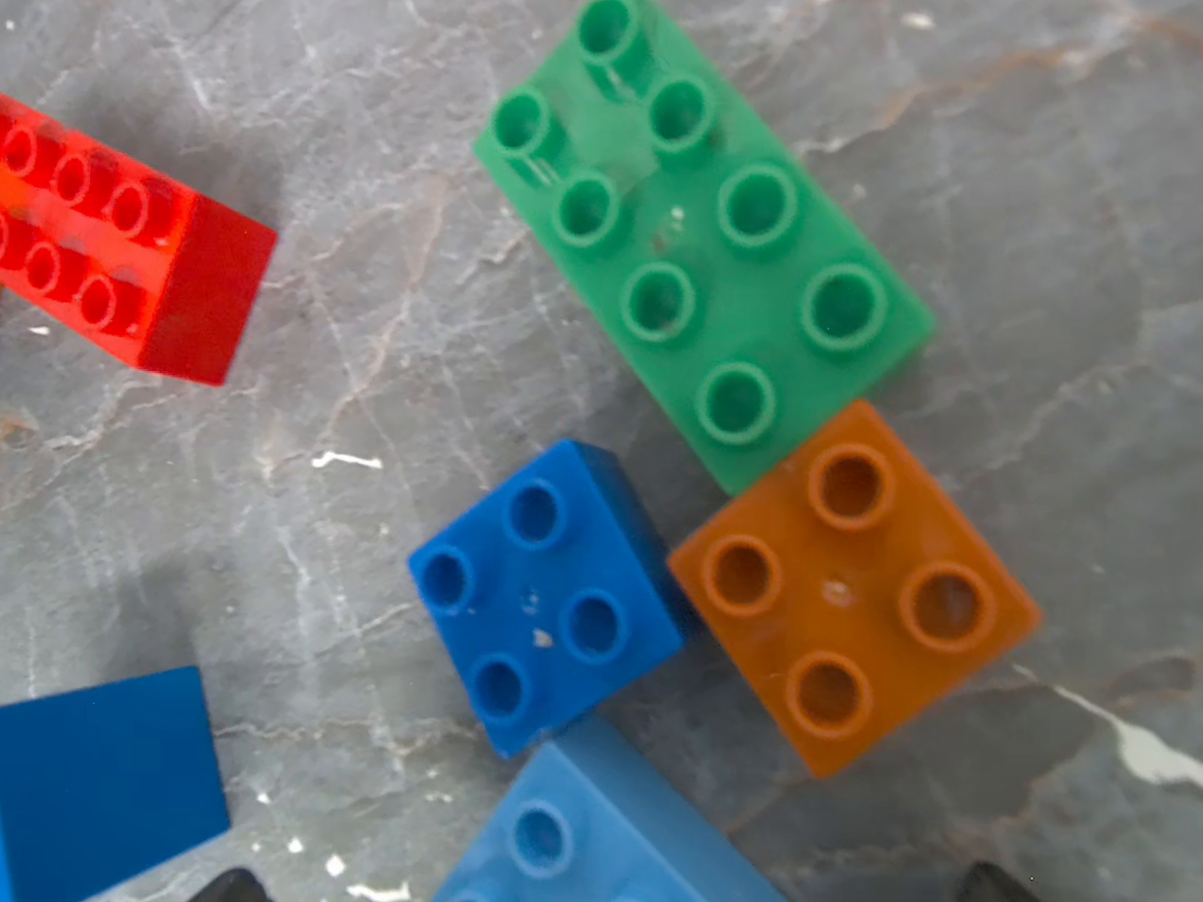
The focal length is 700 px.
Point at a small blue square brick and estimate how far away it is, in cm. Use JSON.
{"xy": [18, 811], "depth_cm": 10.9}
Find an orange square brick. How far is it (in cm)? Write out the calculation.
Position in the image: (856, 597)
Opposite edges: (745, 675), (956, 506)
Apparent size = √((956 - 745)² + (675 - 506)²) = 270 px
Physical size ≈ 3.2 cm
Depth = focal length · physical size / apparent size = 700 · 3.2 / 270 = 8.3 cm
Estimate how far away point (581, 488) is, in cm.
9.8
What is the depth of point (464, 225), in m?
0.13
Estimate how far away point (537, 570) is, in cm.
10.0
